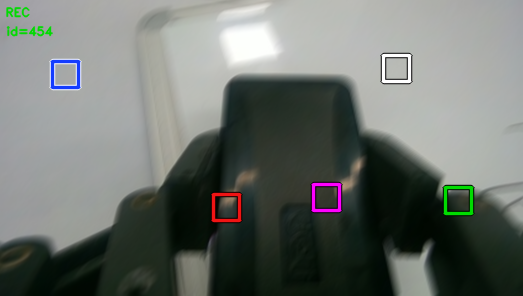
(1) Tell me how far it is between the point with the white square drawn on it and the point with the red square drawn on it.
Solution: 16.6 centimeters.
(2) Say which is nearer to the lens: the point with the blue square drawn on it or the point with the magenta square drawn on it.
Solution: The point with the magenta square drawn on it.
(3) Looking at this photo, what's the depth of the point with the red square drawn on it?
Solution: 7.9 centimeters.
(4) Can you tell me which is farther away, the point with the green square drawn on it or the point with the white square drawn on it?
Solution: The point with the white square drawn on it.
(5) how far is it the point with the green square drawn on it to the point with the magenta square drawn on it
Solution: 3.2 centimeters.
